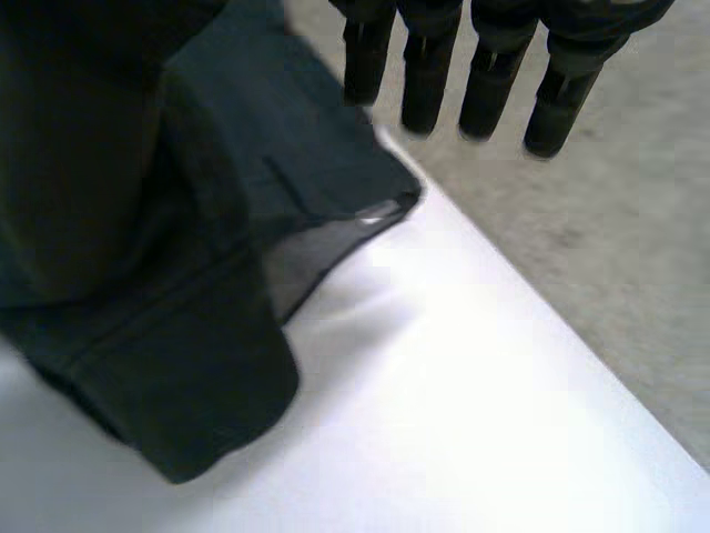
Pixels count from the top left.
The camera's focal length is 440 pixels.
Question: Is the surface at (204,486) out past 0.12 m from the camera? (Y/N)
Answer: Y

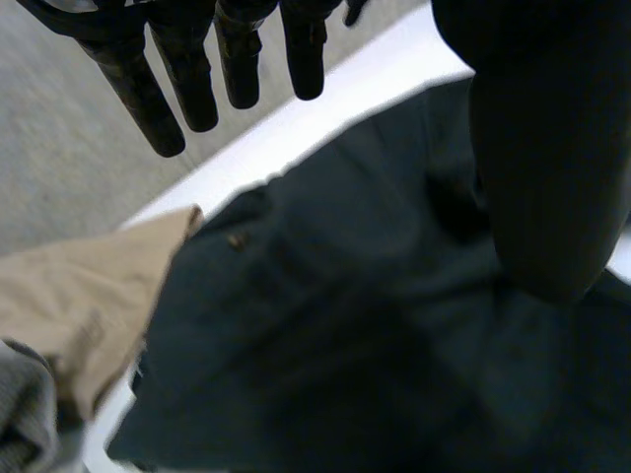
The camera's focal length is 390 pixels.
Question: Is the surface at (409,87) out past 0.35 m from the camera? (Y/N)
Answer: Y

